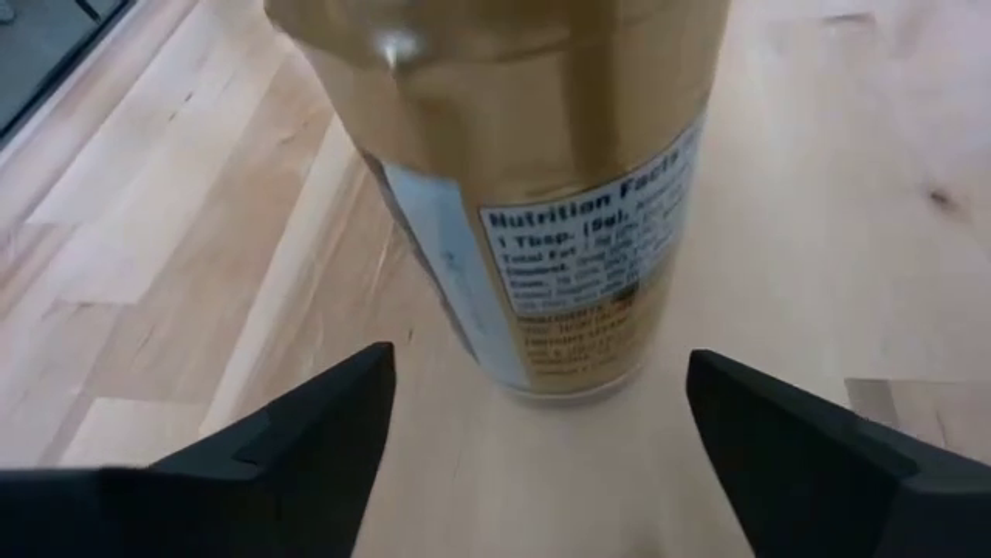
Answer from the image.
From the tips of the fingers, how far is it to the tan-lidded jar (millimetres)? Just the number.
65
